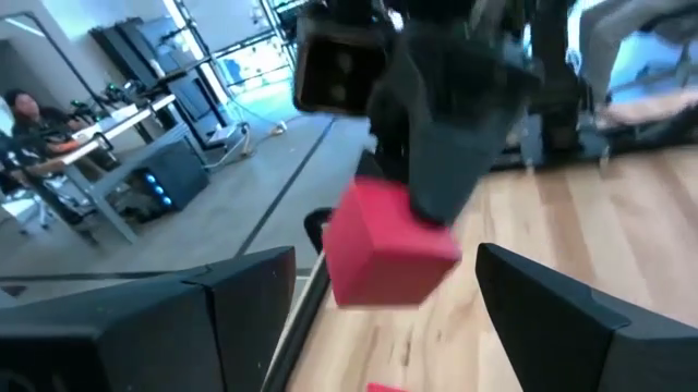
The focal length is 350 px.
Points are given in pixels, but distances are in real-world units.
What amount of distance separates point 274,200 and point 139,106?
6.144 feet

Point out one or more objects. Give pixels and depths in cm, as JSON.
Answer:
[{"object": "cube", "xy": [388, 245], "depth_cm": 9.5}]

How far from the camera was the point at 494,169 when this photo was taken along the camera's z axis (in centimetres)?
64.5

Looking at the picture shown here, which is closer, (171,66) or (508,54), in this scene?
(508,54)

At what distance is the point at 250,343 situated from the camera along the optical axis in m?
0.074

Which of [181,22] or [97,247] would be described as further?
[181,22]

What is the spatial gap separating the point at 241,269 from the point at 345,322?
0.436 meters

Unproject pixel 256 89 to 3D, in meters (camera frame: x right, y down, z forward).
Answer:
(-1.375, -1.583, 5.064)

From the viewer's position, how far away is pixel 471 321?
0.424 meters

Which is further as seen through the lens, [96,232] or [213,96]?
[213,96]

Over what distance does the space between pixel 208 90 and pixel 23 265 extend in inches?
109.98

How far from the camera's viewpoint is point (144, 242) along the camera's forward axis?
3115 mm

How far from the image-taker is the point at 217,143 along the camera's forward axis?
4.366 metres

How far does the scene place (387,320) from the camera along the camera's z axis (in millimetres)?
469

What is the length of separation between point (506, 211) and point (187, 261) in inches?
98.84

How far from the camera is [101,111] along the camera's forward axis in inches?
139.01

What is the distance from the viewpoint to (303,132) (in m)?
3.982

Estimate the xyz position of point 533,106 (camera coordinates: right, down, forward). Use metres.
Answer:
(0.288, -0.149, 0.559)
